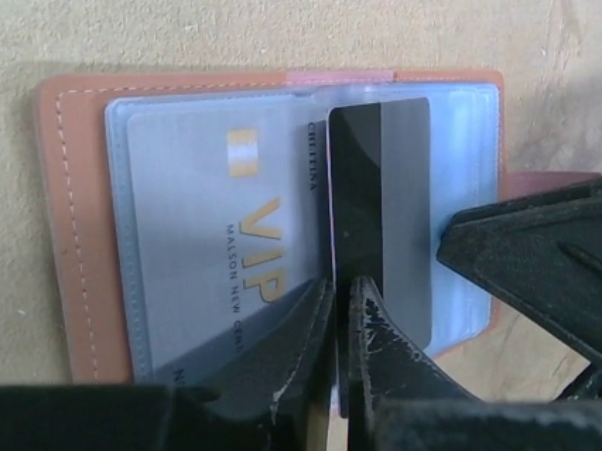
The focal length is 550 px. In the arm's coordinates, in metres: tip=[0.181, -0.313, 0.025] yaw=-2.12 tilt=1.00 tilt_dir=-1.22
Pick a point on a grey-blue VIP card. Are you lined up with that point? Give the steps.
Grey-blue VIP card: at (211, 235)
Spot straight below the gripper: (331, 285)
Offset right in the image ≈ -0.035 m
Offset up in the image ≈ 0.019 m
Image right, in the arm's axes = (cos(yaw), sin(yaw)) = (cos(-2.12), sin(-2.12)) = (-0.522, -0.853)
Image up, in the arm's axes = (-sin(yaw), cos(yaw)) = (0.853, -0.522)
Move = offset right × image right + offset up × image up = -0.035 × (-0.522, -0.853) + 0.019 × (0.853, -0.522) = (0.034, 0.020) m
New position = tip + move = (0.181, -0.313) + (0.034, 0.020) = (0.215, -0.293) m
Distance to move = √(0.034² + 0.020²) = 0.039 m
Lined up (within 0.02 m)? 0.039 ≥ 0.02, so no
